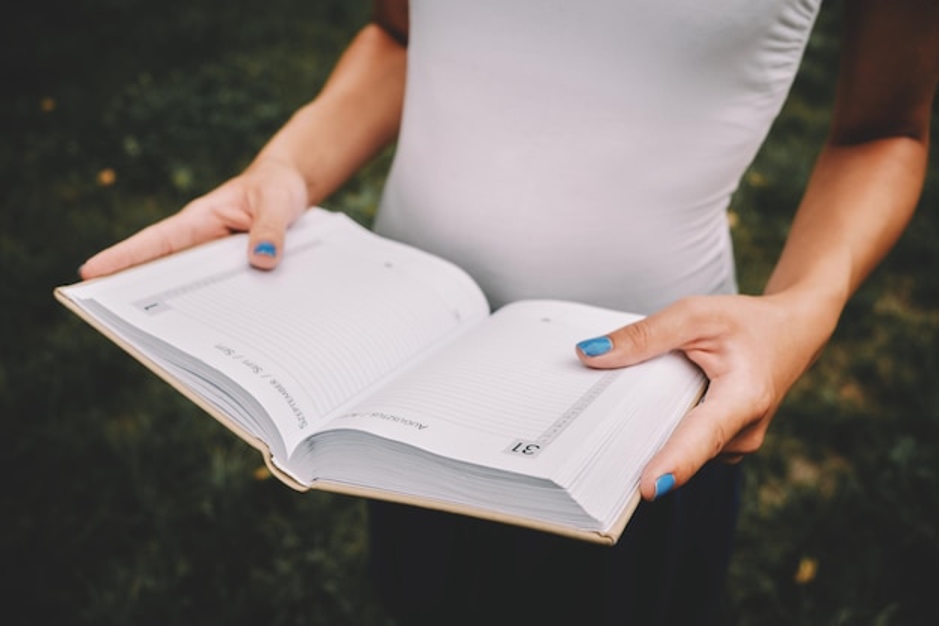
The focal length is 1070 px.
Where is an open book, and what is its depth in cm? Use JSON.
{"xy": [398, 376], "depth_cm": 49.1}
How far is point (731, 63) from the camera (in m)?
0.503
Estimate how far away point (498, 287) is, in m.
0.575
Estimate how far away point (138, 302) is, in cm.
48.8
